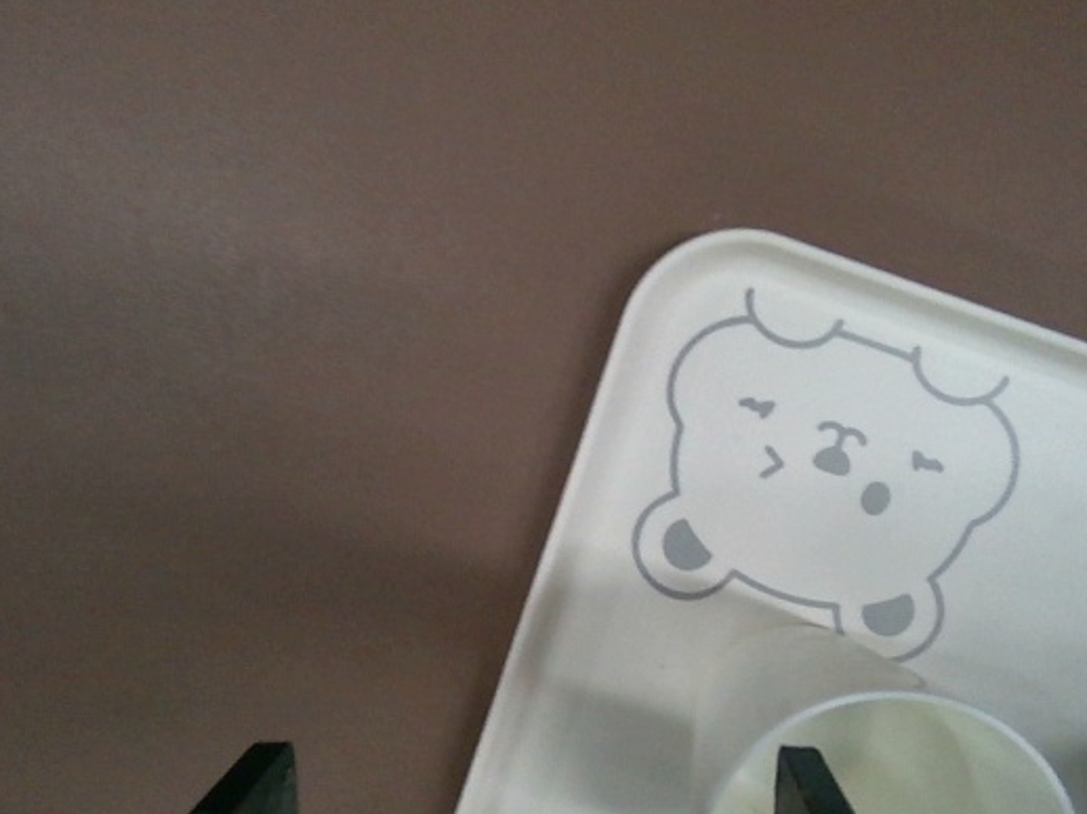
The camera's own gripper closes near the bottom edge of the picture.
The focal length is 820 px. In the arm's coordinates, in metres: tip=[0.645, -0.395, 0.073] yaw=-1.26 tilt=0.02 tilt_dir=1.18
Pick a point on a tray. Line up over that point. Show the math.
Tray: at (863, 453)
Spot straight below the gripper: (556, 674)
Error right in the image ≈ 0.090 m
Error up in the image ≈ 0.064 m
Image right, in the arm's axes = (cos(yaw), sin(yaw)) = (cos(-1.26), sin(-1.26)) = (0.306, -0.952)
Image up, in the arm's axes = (-sin(yaw), cos(yaw)) = (0.952, 0.306)
Move = error right · image right + error up · image up = 0.090 · (0.306, -0.952) + 0.064 · (0.952, 0.306) = (0.088, -0.066) m
Target = tip + move = (0.645, -0.395) + (0.088, -0.066) = (0.733, -0.461) m
Length of the move = √(0.088² + (-0.066)²) = 0.110 m
Lined up to begin with (within 0.02 m)? 0.110 ≥ 0.02, so no
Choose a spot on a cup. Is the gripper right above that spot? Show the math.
Cup: at (938, 777)
Spot straight below the gripper: (556, 674)
Error right in the image ≈ 0.105 m
Error up in the image ≈ -0.023 m
Image right, in the arm's axes = (cos(yaw), sin(yaw)) = (cos(-1.26), sin(-1.26)) = (0.306, -0.952)
Image up, in the arm's axes = (-sin(yaw), cos(yaw)) = (0.952, 0.306)
Move = error right · image right + error up · image up = 0.105 · (0.306, -0.952) + (-0.023) · (0.952, 0.306) = (0.010, -0.107) m
Target = tip + move = (0.645, -0.395) + (0.010, -0.107) = (0.655, -0.502) m
Length of the move = √(0.010² + (-0.107)²) = 0.107 m
Lined up (within 0.02 m)? 0.107 ≥ 0.02, so no
